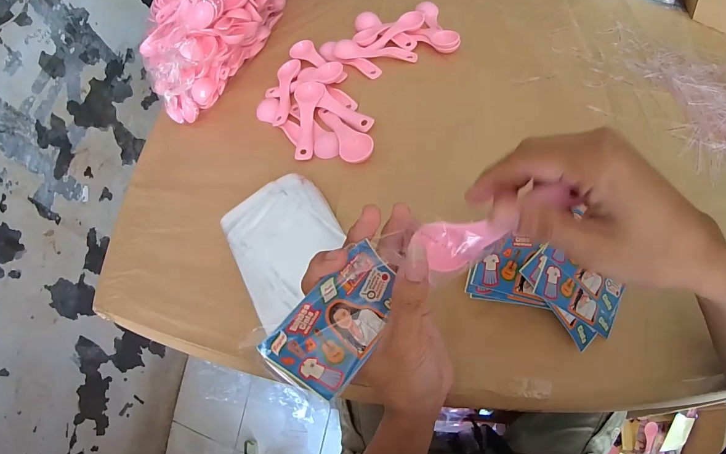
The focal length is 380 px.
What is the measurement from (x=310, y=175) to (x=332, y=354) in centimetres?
22.8

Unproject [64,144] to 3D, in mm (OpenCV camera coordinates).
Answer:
(-785, -208, 750)

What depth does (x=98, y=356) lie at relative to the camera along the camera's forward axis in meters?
0.895

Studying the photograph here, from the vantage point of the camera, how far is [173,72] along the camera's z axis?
41.8 centimetres

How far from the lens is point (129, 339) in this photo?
102.7cm

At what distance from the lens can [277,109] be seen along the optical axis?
461mm

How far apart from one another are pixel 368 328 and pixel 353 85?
0.325 m

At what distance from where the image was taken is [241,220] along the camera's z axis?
382 mm

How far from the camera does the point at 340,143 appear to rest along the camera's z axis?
396 millimetres

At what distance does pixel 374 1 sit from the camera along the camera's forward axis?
53.7 cm

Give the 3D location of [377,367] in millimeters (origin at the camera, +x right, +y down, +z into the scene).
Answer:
(10, 89, 227)

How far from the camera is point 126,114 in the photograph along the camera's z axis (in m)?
0.942

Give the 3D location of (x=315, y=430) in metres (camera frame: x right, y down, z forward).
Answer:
(-0.145, 0.655, 1.086)

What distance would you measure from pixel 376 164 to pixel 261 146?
0.151 m

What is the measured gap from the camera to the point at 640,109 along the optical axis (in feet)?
1.117

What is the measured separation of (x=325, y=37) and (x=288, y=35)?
72 millimetres

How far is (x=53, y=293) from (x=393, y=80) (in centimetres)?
99.7
